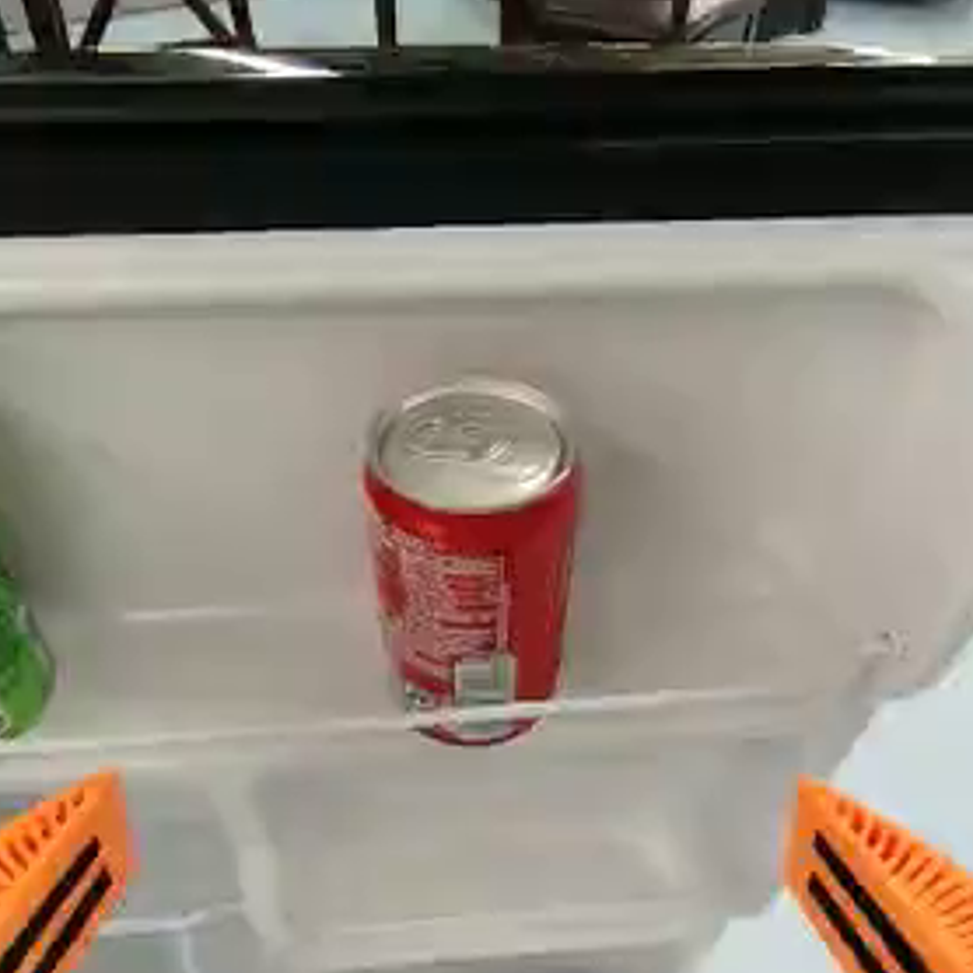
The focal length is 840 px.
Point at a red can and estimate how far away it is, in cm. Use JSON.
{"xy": [470, 463], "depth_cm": 20.6}
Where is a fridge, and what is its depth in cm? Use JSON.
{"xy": [796, 278], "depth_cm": 20.8}
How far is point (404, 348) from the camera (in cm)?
22.4
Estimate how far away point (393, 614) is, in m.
0.232
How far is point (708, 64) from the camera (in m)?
0.183
